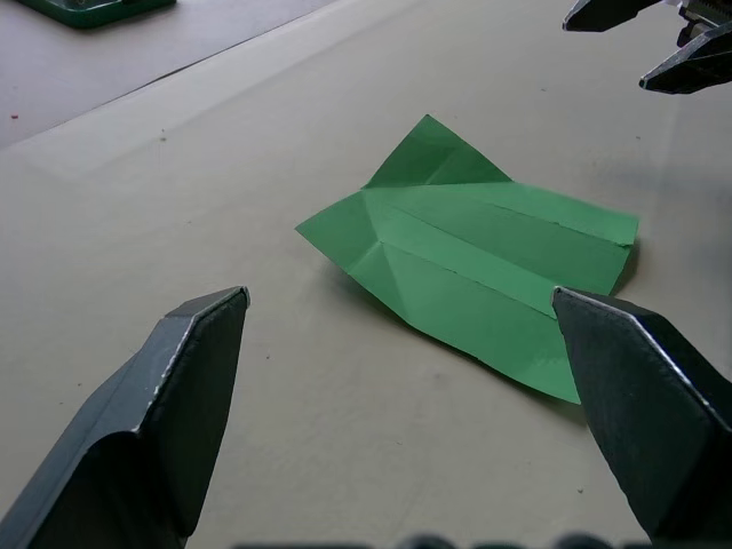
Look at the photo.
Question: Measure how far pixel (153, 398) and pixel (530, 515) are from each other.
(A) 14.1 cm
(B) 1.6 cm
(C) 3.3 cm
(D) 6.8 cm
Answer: A

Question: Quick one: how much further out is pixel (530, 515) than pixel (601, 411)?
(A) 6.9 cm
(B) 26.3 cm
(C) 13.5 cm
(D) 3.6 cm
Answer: A

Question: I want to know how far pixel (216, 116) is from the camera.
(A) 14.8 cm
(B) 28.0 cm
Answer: B

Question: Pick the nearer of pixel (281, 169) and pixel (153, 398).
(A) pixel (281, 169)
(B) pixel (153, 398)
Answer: B

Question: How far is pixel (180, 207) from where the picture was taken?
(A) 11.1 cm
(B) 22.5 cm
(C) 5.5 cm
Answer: B

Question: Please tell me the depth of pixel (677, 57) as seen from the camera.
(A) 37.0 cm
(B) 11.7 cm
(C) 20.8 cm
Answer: C

